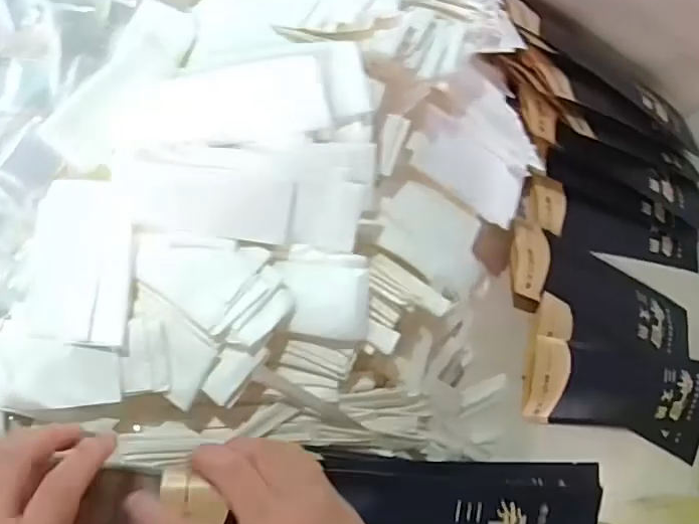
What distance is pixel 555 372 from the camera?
51.0 centimetres

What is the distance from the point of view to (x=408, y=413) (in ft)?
1.353

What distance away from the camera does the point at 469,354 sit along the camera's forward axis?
1.655 ft

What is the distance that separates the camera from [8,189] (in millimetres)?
346

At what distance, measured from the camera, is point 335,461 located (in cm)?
37.5

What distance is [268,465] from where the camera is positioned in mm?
297

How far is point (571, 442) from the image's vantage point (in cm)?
51.7

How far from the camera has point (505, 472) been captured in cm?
41.4

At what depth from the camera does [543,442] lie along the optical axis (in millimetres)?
502
